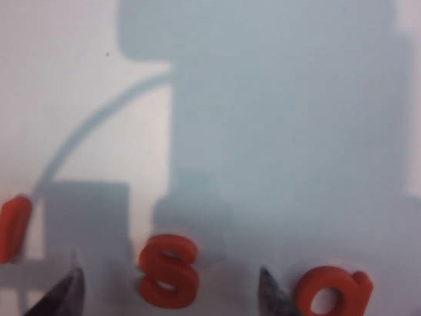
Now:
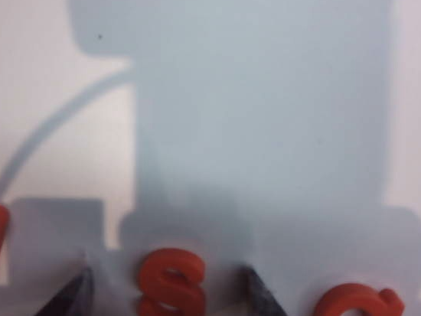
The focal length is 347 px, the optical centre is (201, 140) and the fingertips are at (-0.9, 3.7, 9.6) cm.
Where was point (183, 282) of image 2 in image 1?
[178, 263]
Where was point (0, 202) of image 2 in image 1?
[24, 193]
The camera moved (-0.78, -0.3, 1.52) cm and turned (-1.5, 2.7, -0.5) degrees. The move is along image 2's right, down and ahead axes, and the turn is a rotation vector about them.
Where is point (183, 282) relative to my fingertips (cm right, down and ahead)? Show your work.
Match in image 1: (178, 263)
Lens distortion: small
Without the rotation = (178, 263) rotated by (1.5, -2.7, 0.5) degrees = (161, 253)
Parallax in y = 253 − 282 = -29 px
Pixels from centre = 253 − 140 = 113 px
Depth = (focal length × move down − pixels from centre × move ahead) / parallax = (347 × (-0.3) − 113 × 1.52) / (-29) = (-104.1 − 171.76) / (-29) = -275.86 / (-29) = 9.5 cm
Right of the camera = (x − centre x) × depth / focal length = (183 − 201) × 9.5 / 347 = -0.5 cm
Down from the camera = (y − centre y) × depth / focal length = (282 − 140) × 9.5 / 347 = 3.9 cm
From the fingertips = (right, down, depth) − fingertips = (-0.5, 3.9, 9.5) − (-0.9, 3.7, 9.6) = (0.4, 0.2, -0.1) cm
Between the fingers? yes
